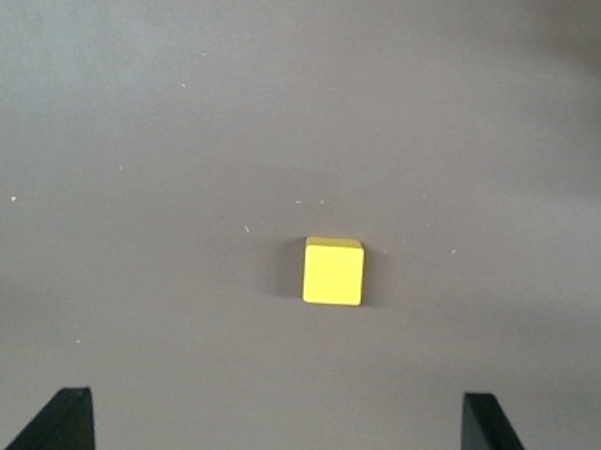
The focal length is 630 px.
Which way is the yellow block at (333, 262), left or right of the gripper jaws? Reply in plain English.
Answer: From what I can see, right.
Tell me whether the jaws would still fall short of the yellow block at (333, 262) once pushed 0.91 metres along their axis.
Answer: no
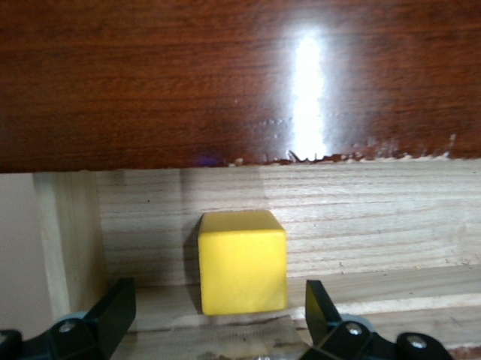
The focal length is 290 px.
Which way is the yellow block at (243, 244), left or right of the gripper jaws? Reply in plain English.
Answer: From what I can see, right.
